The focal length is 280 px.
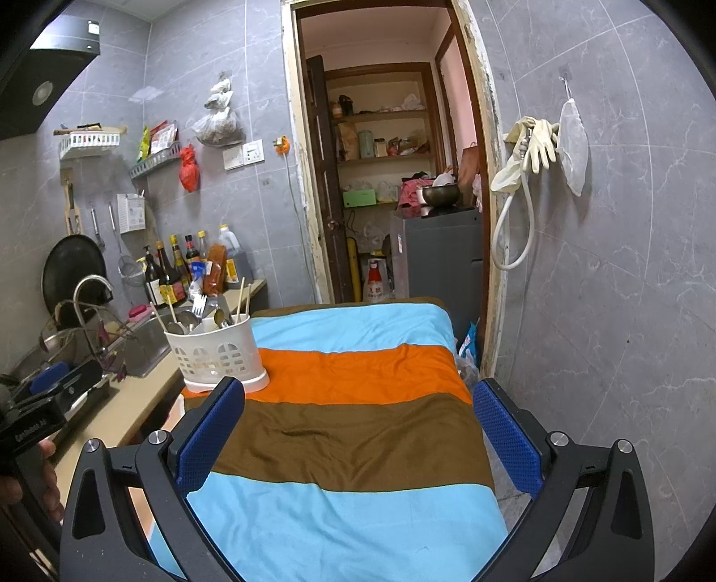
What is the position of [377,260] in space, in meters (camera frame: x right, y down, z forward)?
(0.174, -0.296, 2.105)

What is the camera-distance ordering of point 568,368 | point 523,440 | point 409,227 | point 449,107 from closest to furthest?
point 523,440 → point 568,368 → point 409,227 → point 449,107

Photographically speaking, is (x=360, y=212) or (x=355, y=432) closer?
(x=355, y=432)

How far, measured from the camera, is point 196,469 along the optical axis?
0.064 meters

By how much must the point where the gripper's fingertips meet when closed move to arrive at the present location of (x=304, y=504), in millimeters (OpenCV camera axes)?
(-58, 195, 114)

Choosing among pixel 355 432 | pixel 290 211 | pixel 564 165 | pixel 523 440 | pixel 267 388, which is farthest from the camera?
pixel 290 211

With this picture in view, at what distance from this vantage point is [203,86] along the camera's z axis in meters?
0.753

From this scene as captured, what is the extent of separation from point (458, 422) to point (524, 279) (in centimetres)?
88.0

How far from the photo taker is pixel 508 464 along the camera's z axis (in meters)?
0.073

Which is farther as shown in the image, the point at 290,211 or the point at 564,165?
the point at 290,211

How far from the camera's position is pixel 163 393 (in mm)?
460

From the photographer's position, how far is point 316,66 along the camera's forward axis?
4.294 ft

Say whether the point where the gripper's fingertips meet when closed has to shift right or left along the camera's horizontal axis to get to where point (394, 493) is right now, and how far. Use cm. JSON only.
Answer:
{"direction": "right", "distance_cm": 4.3}

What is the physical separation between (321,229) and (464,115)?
49.64 inches

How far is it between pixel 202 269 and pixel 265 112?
649 millimetres

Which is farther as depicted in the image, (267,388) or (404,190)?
(404,190)

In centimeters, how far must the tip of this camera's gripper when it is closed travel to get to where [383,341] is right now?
43.7

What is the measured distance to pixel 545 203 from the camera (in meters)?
0.737

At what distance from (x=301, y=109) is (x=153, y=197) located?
2.564ft

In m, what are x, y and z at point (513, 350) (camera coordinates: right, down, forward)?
(0.734, 0.237, 1.113)

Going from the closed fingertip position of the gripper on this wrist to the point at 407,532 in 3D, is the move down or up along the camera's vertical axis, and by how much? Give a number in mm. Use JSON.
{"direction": "down", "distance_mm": 202}

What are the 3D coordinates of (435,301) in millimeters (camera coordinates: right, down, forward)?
(205, 7, 684)

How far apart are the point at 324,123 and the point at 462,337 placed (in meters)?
1.592

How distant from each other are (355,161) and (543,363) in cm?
192.9

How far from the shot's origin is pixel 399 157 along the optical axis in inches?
79.11

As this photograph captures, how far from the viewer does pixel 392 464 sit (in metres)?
0.289

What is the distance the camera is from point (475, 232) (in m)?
1.313
